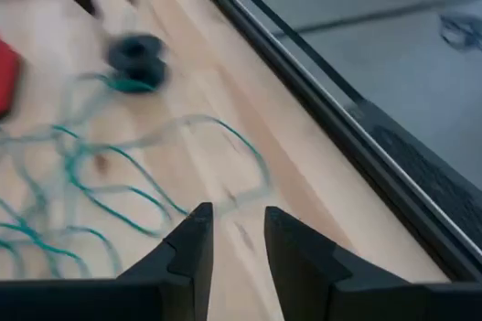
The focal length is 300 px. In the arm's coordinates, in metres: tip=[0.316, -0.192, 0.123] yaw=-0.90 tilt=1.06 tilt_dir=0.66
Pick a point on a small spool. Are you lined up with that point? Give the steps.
Small spool: pixel (134, 50)
Where the gripper would land if lowered vertically: (224, 309)
Gap right in the picture ≈ -0.095 m
Gap up in the picture ≈ 0.252 m
Picture right, in the arm's axes = (cos(yaw), sin(yaw)) = (cos(-0.90), sin(-0.90)) = (0.622, -0.783)
Picture up, in the arm's axes = (-sin(yaw), cos(yaw)) = (0.783, 0.622)
Move = gap right · picture right + gap up · picture up = -0.095 · (0.622, -0.783) + 0.252 · (0.783, 0.622) = (0.138, 0.231) m
Target = tip + move = (0.316, -0.192) + (0.138, 0.231) = (0.454, 0.039) m
Length of the move = √(0.138² + 0.231²) = 0.269 m
Lined up (within 0.02 m)? 0.269 ≥ 0.02, so no
